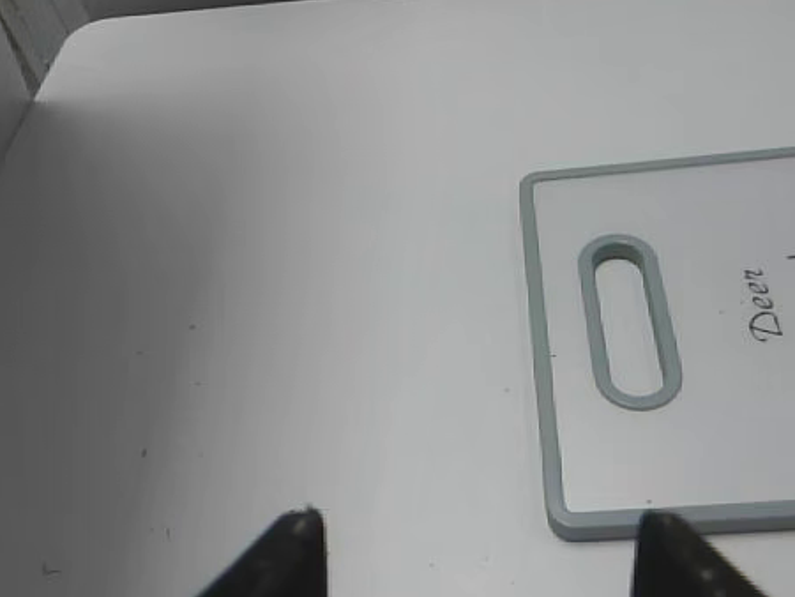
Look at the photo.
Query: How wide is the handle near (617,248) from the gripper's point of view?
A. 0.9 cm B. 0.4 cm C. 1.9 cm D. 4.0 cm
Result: D
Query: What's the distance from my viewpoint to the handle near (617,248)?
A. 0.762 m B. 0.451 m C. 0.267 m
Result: B
